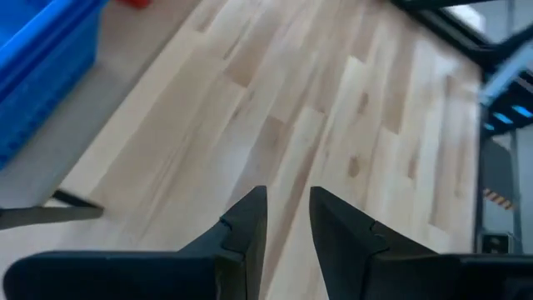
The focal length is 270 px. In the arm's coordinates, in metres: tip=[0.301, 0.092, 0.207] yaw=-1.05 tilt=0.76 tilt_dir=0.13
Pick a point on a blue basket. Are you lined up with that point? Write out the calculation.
Blue basket: at (48, 27)
Where the gripper would land if lowered vertically: (211, 231)
Error right in the picture ≈ -0.104 m
Error up in the picture ≈ 0.066 m
Picture right, in the arm's axes = (cos(yaw), sin(yaw)) = (cos(-1.05), sin(-1.05)) = (0.498, -0.867)
Picture up, in the arm's axes = (-sin(yaw), cos(yaw)) = (0.867, 0.498)
Move = error right × picture right + error up × picture up = -0.104 × (0.498, -0.867) + 0.066 × (0.867, 0.498) = (0.005, 0.123) m
Target = tip + move = (0.301, 0.092) + (0.005, 0.123) = (0.306, 0.215) m
Distance to move = √(0.005² + 0.123²) = 0.123 m
Lined up (within 0.02 m)? 0.123 ≥ 0.02, so no
